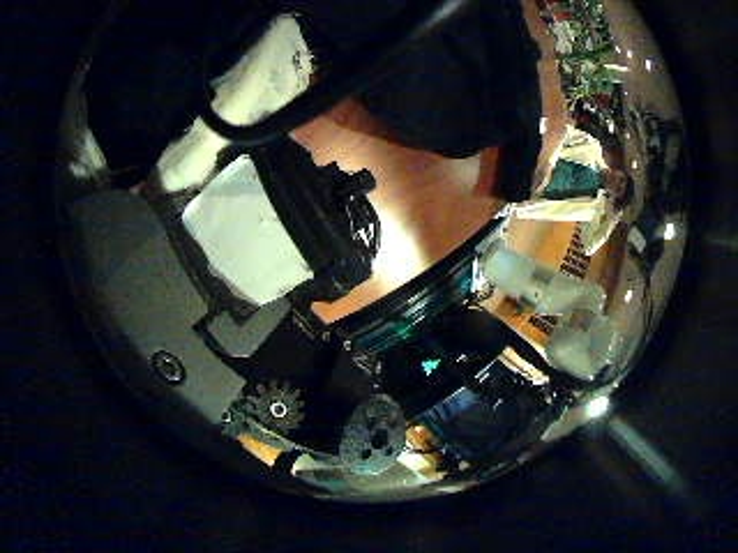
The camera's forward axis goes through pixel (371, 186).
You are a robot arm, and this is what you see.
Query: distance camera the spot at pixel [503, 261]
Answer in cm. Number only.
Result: 30.1
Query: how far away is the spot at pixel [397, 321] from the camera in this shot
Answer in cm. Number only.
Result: 27.2
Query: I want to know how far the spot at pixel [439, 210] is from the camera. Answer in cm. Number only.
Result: 16.6
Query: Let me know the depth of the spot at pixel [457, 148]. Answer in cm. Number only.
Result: 14.2
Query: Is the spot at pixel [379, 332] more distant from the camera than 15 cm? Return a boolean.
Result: true
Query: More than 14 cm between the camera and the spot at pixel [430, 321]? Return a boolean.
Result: true
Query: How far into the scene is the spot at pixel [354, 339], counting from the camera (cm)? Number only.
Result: 23.8
